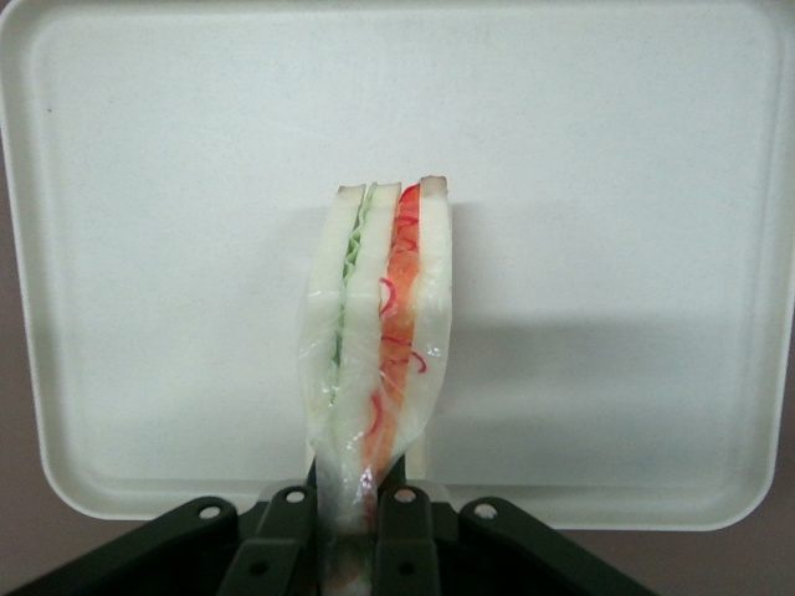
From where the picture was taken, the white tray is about 23 cm away.
